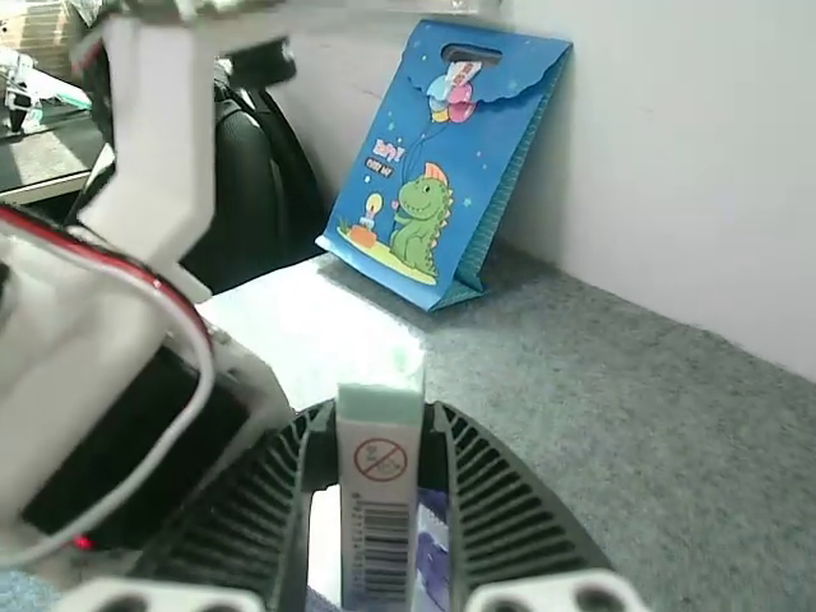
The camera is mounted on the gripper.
hey which is further back, the blue dinosaur gift bag or the mint-green eraser box
the blue dinosaur gift bag

